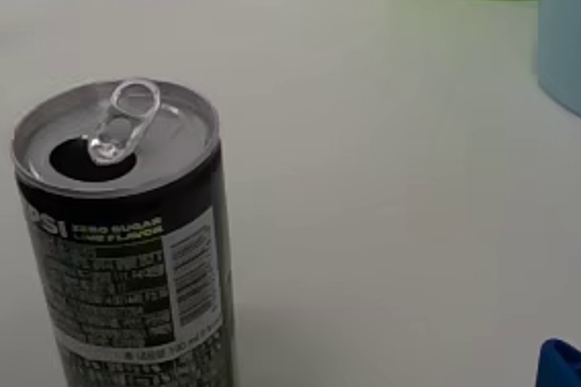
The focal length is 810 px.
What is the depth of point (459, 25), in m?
0.485
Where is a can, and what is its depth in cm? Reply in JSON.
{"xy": [125, 213], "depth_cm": 18.3}
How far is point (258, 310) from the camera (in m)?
0.292
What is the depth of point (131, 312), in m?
0.199
